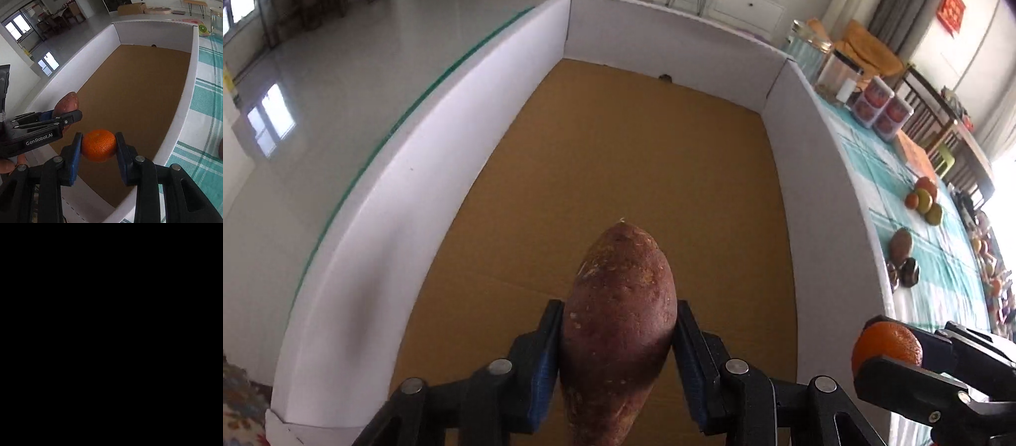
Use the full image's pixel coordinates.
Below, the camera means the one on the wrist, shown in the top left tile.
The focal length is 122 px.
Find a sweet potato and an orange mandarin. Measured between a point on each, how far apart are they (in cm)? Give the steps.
Sweet potato: at (67, 103), depth ≈ 19.3 cm
Orange mandarin: at (98, 145), depth ≈ 9.9 cm
Gap across the image ≈ 6.1 cm
Depth gap = 19.3 - 9.9 = 9.4 cm
Distance = √(gap across the image² + depth gap²) = √(6.1² + 9.4²) = 11.2 cm
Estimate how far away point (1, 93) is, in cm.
9.5
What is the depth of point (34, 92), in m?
1.808
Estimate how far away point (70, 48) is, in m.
2.258
